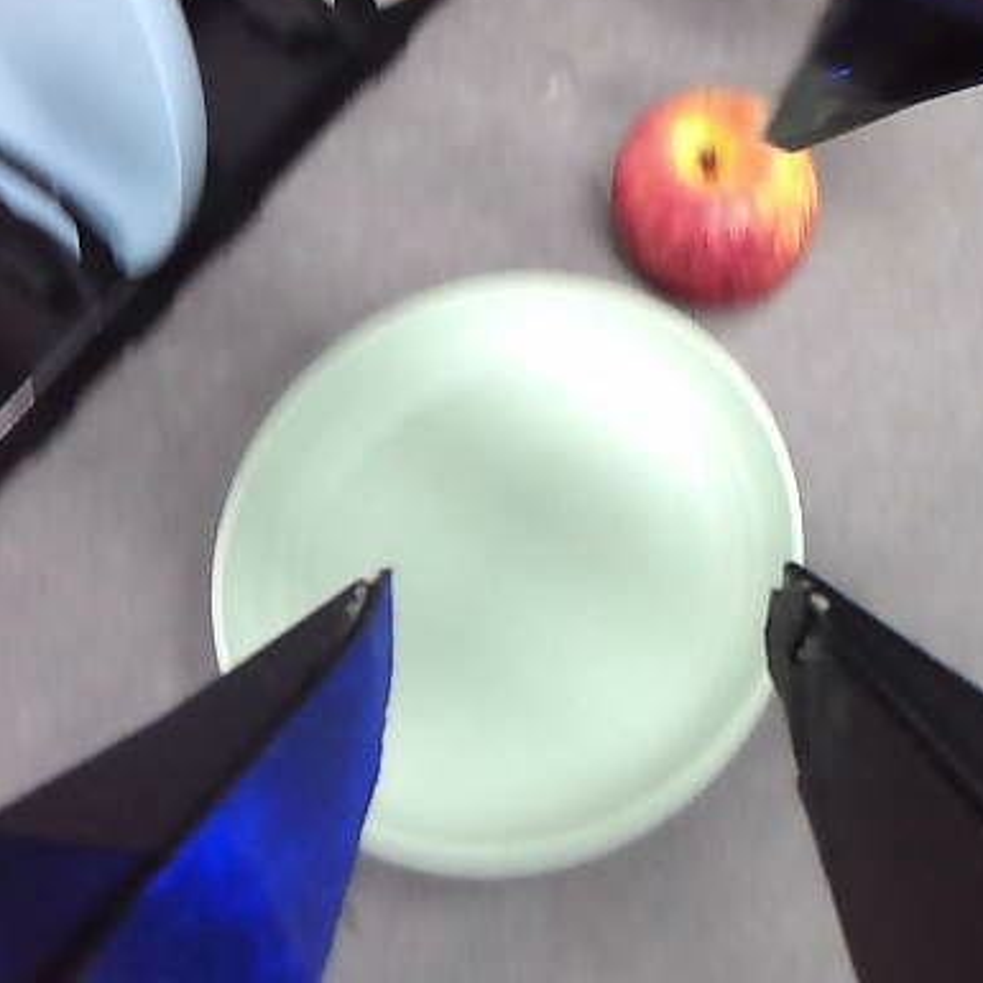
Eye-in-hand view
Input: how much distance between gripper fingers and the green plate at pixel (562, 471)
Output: The gap is 291 millimetres.
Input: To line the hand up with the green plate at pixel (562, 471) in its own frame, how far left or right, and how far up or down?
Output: Shift 9 millimetres to the left and 107 millimetres down.
